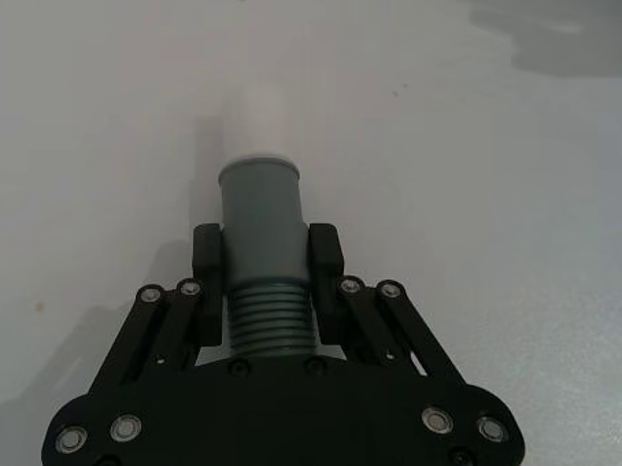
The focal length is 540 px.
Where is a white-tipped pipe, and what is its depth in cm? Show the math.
Pixel: (255, 111)
Edges: (223, 126), (283, 122)
Size in the image = √((283 - 223)² + (126 - 122)²) = 60 px
Real size ≈ 2.0 cm
Distance from the camera = focal length · real size / size in the image = 540 · 2.0 / 60 = 18.0 cm
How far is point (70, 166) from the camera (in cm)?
19.3
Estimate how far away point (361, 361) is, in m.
0.13
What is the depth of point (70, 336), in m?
0.17
